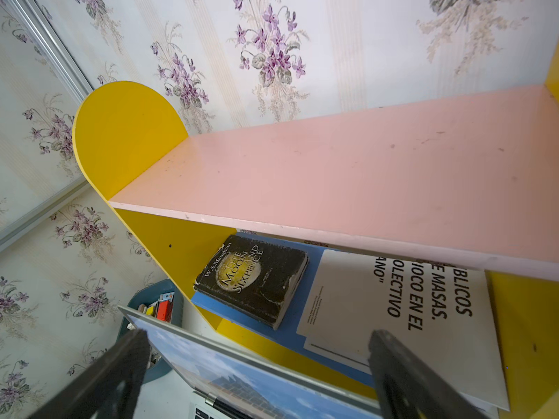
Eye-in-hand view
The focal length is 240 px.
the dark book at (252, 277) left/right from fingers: left by 0.006 meters
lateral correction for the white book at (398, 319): right
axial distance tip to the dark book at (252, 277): 0.308 meters
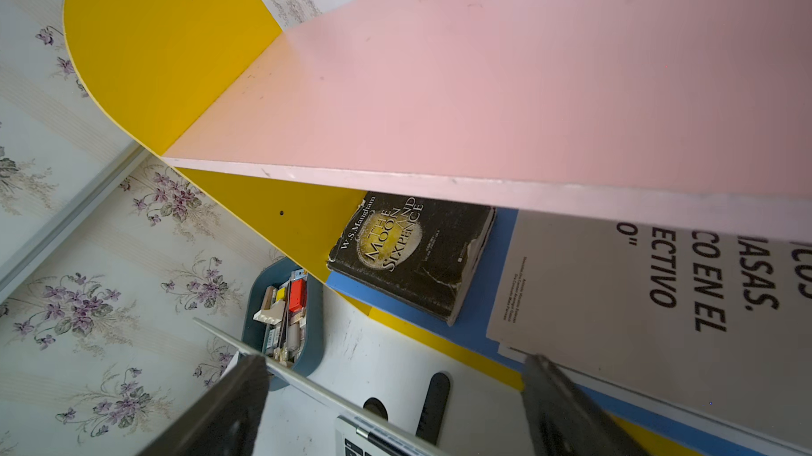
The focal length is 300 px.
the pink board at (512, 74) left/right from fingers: right by 0.046 meters
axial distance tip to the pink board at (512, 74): 0.059 meters
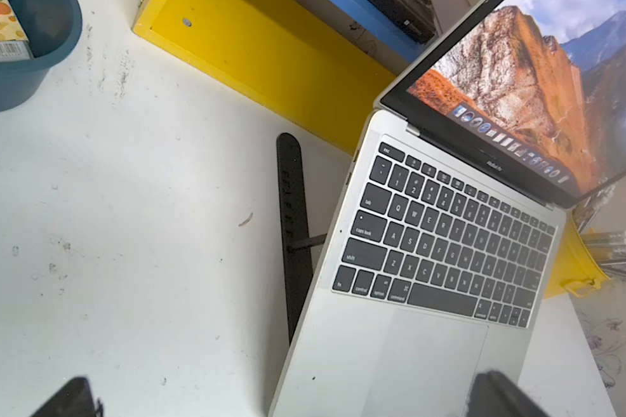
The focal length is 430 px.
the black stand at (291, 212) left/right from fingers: right by 0.002 meters
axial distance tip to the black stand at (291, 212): 0.266 meters
